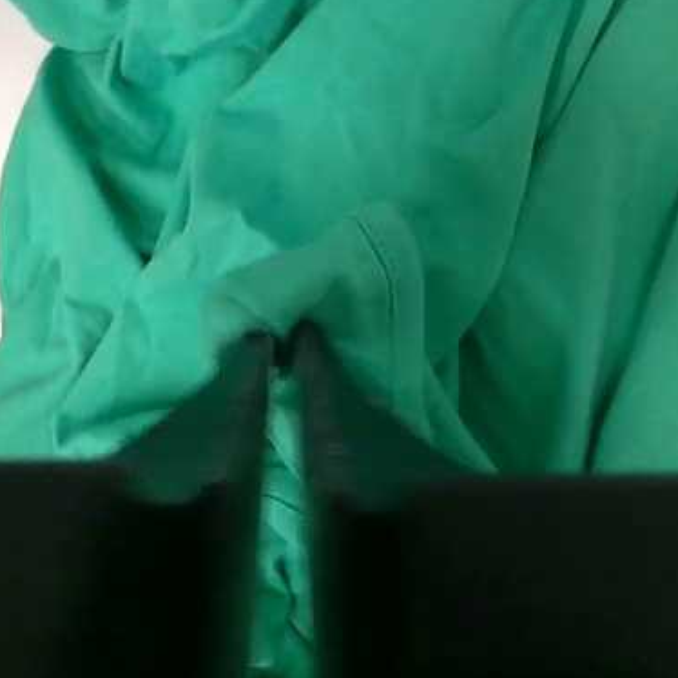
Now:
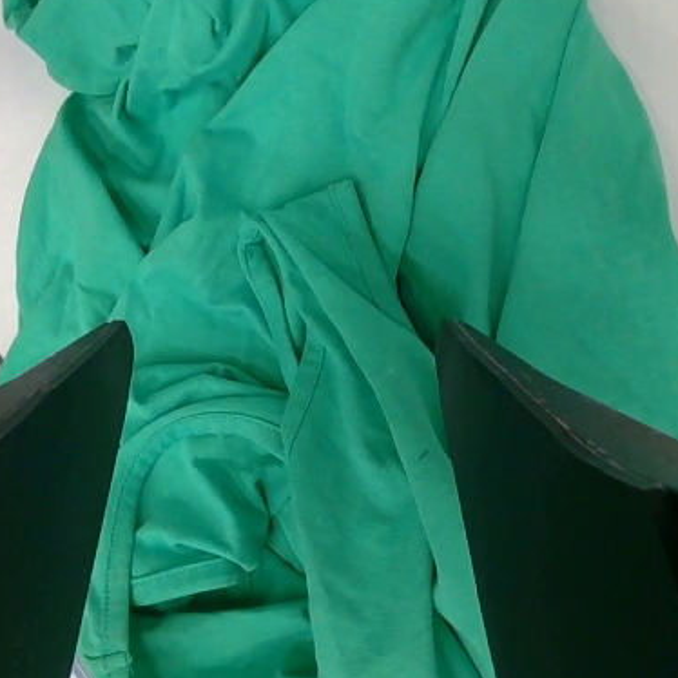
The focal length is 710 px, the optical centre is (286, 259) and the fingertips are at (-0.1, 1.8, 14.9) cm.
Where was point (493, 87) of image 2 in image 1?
[635, 79]
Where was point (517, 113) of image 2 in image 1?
[666, 119]
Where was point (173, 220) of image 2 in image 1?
[176, 225]
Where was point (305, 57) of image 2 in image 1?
[359, 23]
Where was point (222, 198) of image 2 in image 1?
[230, 205]
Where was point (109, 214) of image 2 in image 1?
[99, 210]
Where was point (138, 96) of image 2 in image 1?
[136, 59]
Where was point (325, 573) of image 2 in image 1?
out of view
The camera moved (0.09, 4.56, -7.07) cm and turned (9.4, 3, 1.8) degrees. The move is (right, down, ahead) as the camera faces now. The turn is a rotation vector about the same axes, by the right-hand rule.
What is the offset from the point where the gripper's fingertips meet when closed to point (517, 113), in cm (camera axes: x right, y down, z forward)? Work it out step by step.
Match in image 1: (666, 119)
Lens distortion: small
Corrected for the turn = (666, 119) rotated by (-9.4, -3, -1.8) degrees = (610, 229)
Parallax in y = 229 − 113 = 116 px
Pixels from centre = 229 − 259 = -30 px
Depth = (focal length × move down − pixels from centre × move ahead) ÷ parallax = (710 × 4.56 − (-30) × (-7.07)) ÷ 116 = (3237.6 − 212.1) ÷ 116 = 3025.5 ÷ 116 = 26.1 cm
Right of the camera = (x − centre x) × depth ÷ focal length = (517 − 286) × 26.1 ÷ 710 = 8.5 cm
Down from the camera = (y − centre y) × depth ÷ focal length = (113 − 259) × 26.1 ÷ 710 = -5.4 cm
Offset = (right, down, depth) − fingertips = (8.5, -5.4, 26.1) − (-0.1, 1.8, 14.9) = (8.6, -7.2, 11.2) cm
Between the fingers? no
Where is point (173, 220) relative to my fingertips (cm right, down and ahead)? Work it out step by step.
Match in image 1: (176, 225)
Lens distortion: small
Corrected for the turn = (176, 225) rotated by (-9.4, -3, -1.8) degrees = (138, 346)
Parallax in y = 346 − 220 = 126 px
Pixels from centre = 346 − 259 = 87 px
Depth = (focal length × move down − pixels from centre × move ahead) ÷ parallax = (710 × 4.56 − 87 × (-7.07)) ÷ 126 = (3237.6 − (-615.09)) ÷ 126 = 3852.69 ÷ 126 = 30.6 cm
Right of the camera = (x − centre x) × depth ÷ focal length = (173 − 286) × 30.6 ÷ 710 = -4.9 cm
Down from the camera = (y − centre y) × depth ÷ focal length = (220 − 259) × 30.6 ÷ 710 = -1.7 cm
Offset = (right, down, depth) − fingertips = (-4.9, -1.7, 30.6) − (-0.1, 1.8, 14.9) = (-4.8, -3.5, 15.7) cm
Between the fingers? no
